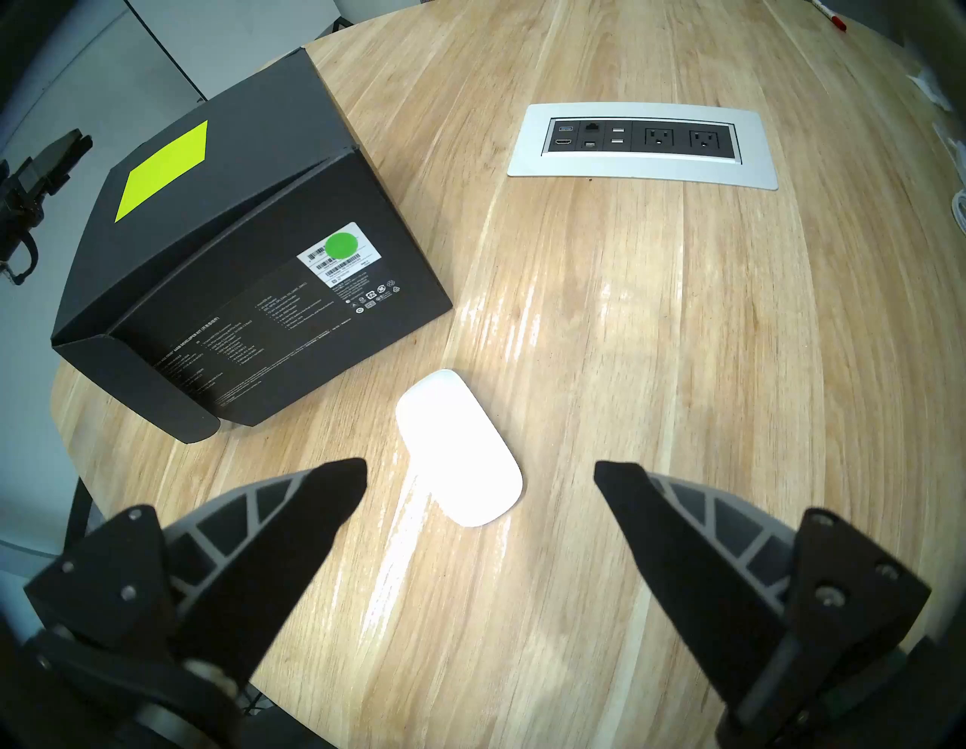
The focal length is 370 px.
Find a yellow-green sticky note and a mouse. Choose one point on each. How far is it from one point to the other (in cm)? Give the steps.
Yellow-green sticky note: pixel (162, 167), depth ≈ 20.4 cm
Mouse: pixel (468, 466), depth ≈ 24.5 cm
Gap across the image ≈ 28.9 cm
Depth gap = 24.5 - 20.4 = 4.1 cm
Total distance = √(gap across the image² + depth gap²) = √(28.9² + 4.1²) = 29.2 cm
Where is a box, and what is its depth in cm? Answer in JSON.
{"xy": [249, 261], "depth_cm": 18.2}
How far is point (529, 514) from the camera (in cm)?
22.9
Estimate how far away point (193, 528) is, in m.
0.063
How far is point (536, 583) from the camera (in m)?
0.212
